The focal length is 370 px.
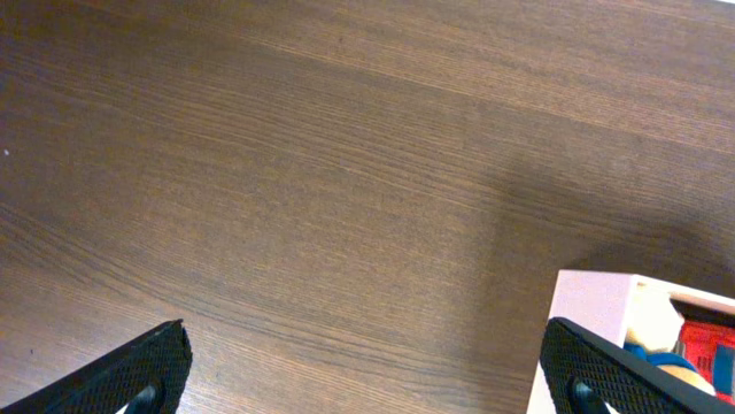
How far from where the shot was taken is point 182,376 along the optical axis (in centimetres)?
9.2

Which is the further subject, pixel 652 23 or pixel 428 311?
pixel 652 23

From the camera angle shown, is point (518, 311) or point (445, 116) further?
point (445, 116)

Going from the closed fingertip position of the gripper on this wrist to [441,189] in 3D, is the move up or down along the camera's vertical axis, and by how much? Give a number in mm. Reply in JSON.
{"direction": "up", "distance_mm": 51}

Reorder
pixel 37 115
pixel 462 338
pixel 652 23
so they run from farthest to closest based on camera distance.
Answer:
1. pixel 37 115
2. pixel 652 23
3. pixel 462 338

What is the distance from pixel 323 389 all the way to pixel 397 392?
0.066m

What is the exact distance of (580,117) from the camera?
13.74 inches

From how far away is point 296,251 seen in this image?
0.349m

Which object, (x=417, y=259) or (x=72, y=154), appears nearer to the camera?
(x=417, y=259)

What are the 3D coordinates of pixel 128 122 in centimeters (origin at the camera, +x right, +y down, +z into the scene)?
(-24.8, -8.8, 38.0)

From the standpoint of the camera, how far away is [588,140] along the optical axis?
0.345 m

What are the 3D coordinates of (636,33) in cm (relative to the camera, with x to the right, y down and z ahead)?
(25.9, -16.8, 35.7)

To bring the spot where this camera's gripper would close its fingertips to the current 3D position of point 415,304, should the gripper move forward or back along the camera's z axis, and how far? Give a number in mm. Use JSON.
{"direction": "forward", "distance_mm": 240}

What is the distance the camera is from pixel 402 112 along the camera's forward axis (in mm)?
362

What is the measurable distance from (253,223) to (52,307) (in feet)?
0.699

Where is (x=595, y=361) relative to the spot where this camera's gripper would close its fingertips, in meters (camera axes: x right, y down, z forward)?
(0.046, -0.003, -0.021)

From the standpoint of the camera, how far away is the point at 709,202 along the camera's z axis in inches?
13.01

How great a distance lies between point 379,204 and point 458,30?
0.192 metres

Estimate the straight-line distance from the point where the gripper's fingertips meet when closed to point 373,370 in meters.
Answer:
0.259

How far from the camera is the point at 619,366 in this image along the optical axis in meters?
0.068

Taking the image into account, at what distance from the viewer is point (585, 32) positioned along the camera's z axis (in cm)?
36.1

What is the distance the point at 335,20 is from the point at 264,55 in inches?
3.21

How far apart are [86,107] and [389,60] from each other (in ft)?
1.047

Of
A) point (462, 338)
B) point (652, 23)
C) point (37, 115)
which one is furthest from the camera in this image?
point (37, 115)

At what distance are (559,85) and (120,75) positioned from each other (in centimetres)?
44.7

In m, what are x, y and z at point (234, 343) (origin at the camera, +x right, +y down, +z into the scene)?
(-0.123, 0.124, 0.341)

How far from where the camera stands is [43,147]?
38.2 centimetres
